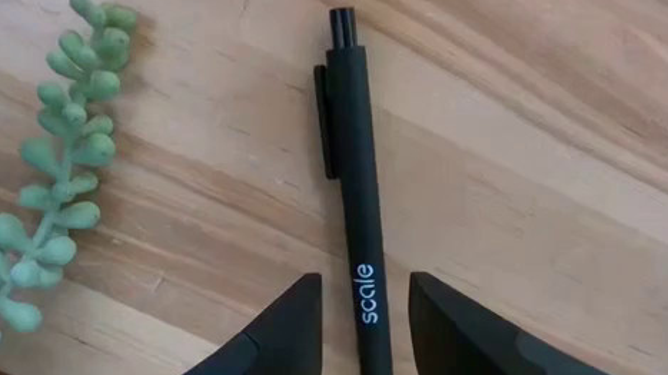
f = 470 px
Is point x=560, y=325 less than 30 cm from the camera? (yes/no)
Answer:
yes
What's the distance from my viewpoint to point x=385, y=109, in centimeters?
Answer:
12.7 cm or so.
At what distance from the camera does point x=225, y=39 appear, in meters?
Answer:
It's roughly 0.124 m from the lens.
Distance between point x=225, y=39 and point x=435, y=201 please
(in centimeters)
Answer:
Roughly 7.3 cm.
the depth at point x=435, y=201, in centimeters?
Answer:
Depth: 13.3 cm.
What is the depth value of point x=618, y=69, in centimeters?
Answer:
About 12.5 cm from the camera.
